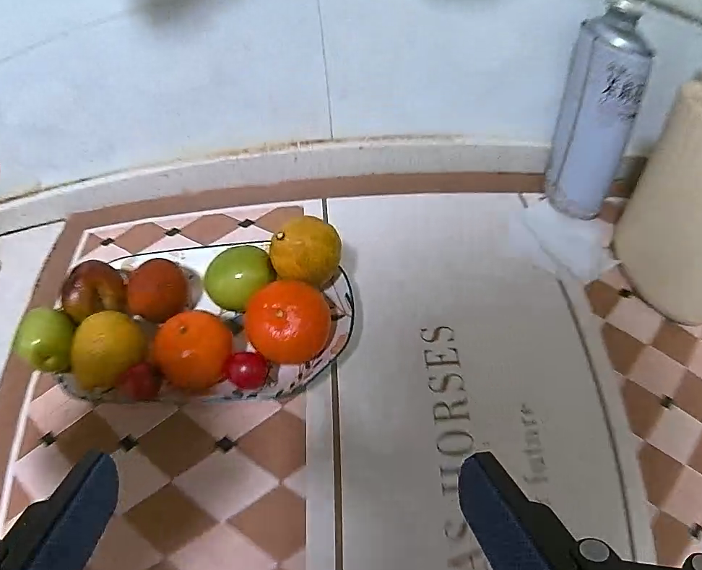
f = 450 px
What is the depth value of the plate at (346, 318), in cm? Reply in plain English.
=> The plate at (346, 318) lies at roughly 34.6 centimetres from the camera.
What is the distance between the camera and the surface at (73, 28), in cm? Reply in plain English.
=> The range from the camera to the surface at (73, 28) is 31.9 centimetres.
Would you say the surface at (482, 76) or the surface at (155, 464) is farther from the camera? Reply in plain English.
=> Seen from the camera, of the surface at (482, 76) and the surface at (155, 464) the further one is the surface at (482, 76).
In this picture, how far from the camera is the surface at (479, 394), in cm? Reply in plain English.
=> The camera's distance to the surface at (479, 394) comes out to 33.1 centimetres.
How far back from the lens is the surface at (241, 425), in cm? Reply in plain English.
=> The z-distance from the camera to the surface at (241, 425) is 31.6 centimetres.
